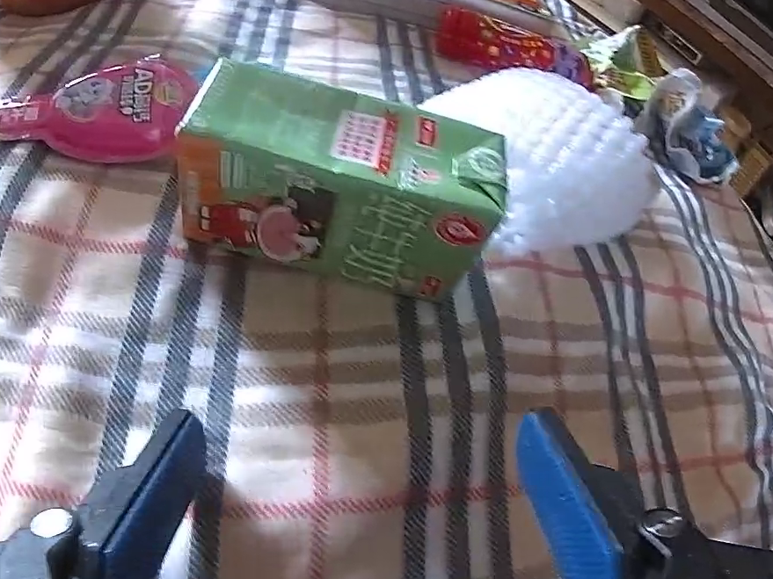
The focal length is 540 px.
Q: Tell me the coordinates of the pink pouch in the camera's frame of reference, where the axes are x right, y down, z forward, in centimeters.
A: (-9.6, -5.5, 16.1)
